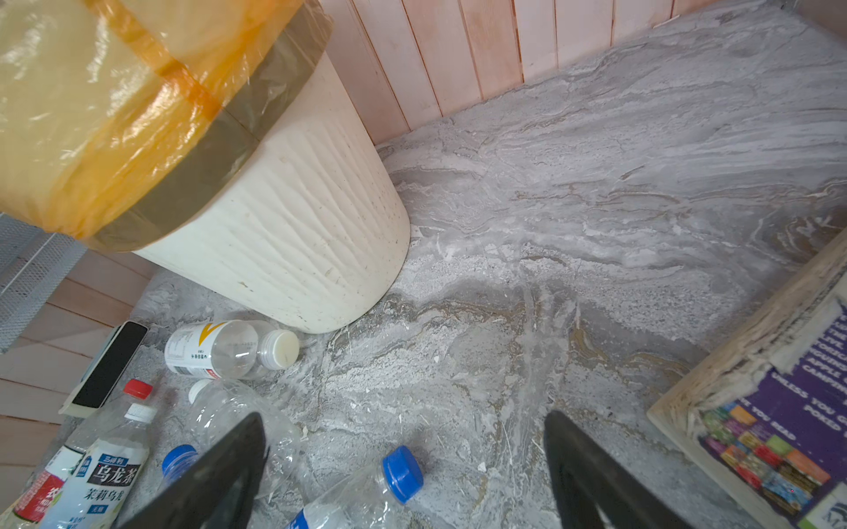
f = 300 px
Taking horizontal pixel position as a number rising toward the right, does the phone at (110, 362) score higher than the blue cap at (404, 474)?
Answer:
No.
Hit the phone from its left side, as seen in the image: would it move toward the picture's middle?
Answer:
Yes.
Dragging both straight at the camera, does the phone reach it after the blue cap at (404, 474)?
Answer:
Yes.
